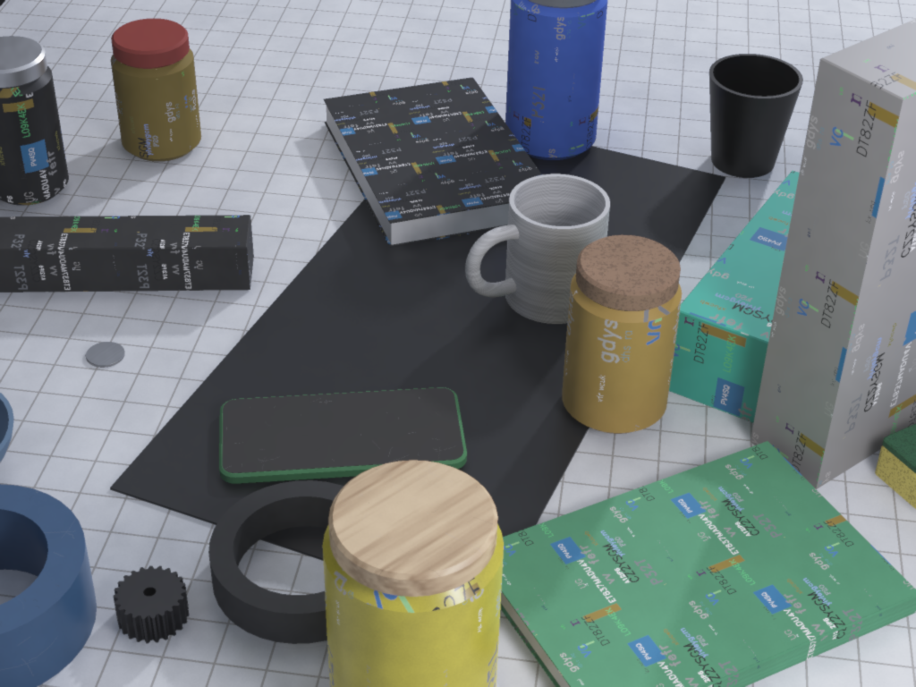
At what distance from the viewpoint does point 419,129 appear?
1217mm

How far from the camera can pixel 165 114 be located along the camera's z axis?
1186 millimetres

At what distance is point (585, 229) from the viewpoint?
3.327 ft

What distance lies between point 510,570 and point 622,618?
0.225ft

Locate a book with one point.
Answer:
(429,158)

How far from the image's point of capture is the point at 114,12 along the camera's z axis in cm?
142.0

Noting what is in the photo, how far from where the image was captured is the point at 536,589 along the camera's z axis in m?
0.843

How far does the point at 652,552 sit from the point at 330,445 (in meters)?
0.210

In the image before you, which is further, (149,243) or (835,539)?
(149,243)

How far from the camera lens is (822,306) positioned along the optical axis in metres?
0.870

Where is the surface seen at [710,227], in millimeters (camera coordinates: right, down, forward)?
(190, -87, 1158)

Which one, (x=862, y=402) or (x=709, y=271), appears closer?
(x=862, y=402)

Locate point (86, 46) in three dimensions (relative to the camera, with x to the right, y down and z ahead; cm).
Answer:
(-33.0, -26.4, 136.8)

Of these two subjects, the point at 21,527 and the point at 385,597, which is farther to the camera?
the point at 21,527

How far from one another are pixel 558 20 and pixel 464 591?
22.03 inches

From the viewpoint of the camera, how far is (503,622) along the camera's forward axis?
84.7cm

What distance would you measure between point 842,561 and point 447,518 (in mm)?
260

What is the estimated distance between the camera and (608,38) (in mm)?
1399

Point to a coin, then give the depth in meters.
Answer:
(105, 354), 1.022 meters
